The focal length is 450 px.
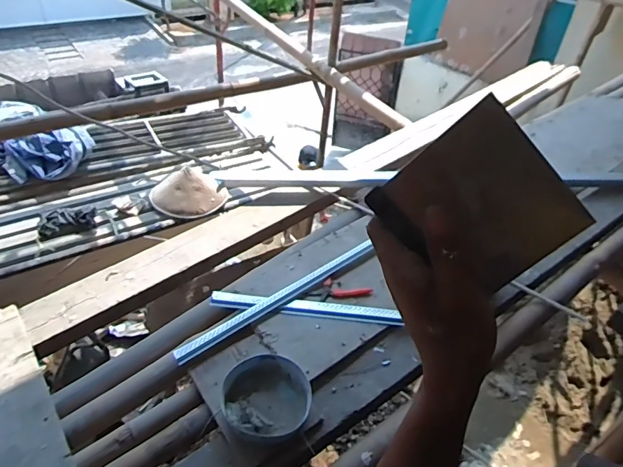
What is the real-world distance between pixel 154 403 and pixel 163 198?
1.59 metres

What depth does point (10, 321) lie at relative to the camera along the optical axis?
1.07 m

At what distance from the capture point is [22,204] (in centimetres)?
247.1

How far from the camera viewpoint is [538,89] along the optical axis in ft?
6.76

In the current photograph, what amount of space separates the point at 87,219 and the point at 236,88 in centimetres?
99.3

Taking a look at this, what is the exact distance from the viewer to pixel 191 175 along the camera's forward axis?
2.37 m

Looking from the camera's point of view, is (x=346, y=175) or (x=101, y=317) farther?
(x=346, y=175)

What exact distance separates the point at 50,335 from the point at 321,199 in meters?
0.80

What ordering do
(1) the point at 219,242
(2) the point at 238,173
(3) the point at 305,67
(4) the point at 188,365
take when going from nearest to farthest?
1. (4) the point at 188,365
2. (1) the point at 219,242
3. (3) the point at 305,67
4. (2) the point at 238,173

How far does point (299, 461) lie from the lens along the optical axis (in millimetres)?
866

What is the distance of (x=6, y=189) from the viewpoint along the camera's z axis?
243.5 cm

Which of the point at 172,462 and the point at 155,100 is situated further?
the point at 155,100

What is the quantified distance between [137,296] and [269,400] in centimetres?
47.1

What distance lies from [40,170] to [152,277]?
5.429ft

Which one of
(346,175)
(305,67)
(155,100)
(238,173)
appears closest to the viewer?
(346,175)

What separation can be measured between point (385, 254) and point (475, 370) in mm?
95

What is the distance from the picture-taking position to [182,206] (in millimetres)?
2360

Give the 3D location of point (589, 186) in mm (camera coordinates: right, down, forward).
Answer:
(947, -161, 1525)

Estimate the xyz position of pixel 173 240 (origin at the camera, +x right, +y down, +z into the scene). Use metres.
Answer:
(-0.400, 0.021, 1.313)

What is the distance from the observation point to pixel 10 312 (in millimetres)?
1072

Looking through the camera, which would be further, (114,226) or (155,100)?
(114,226)

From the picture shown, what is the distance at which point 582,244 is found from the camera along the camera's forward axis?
4.218 ft

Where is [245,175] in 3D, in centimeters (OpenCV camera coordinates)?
(-41.9, -36.9, 289.7)
